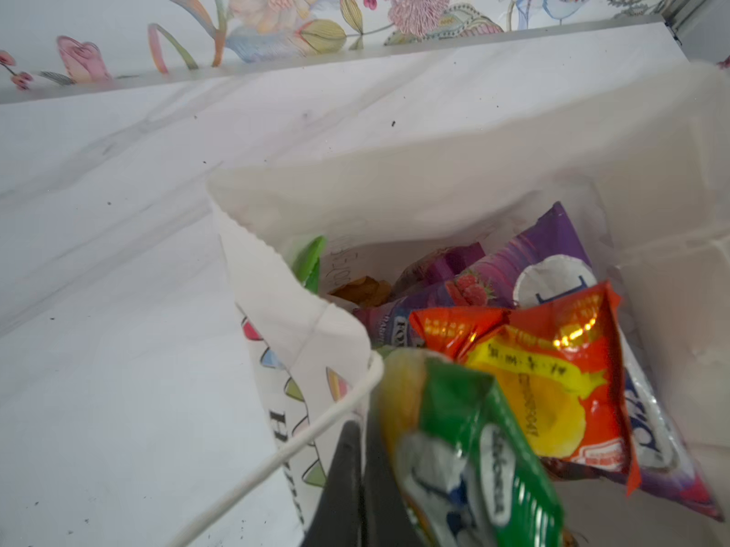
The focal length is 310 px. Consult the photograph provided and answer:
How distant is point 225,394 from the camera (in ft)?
0.970

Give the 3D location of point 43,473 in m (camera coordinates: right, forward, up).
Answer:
(-0.281, 0.268, -0.164)

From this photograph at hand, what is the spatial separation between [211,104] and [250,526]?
0.433m

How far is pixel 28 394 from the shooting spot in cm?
28.3

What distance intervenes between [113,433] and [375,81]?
471 millimetres

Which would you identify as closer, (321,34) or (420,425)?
(420,425)

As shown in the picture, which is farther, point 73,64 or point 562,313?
point 73,64

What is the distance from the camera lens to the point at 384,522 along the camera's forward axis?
2.40 inches

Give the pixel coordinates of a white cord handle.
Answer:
[283,455]

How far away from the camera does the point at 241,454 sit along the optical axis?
28.4 centimetres

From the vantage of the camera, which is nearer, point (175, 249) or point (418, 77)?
point (175, 249)

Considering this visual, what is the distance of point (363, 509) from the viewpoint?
0.072 meters

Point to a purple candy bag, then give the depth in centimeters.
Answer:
(543,256), 13.3 centimeters

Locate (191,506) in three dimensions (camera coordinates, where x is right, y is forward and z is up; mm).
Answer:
(-152, 271, -191)

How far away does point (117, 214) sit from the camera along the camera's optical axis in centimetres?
33.5

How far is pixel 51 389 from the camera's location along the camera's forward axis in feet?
0.935

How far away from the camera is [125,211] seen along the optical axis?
0.337 meters

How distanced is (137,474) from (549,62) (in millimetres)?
678

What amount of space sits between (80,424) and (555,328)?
15.15 inches
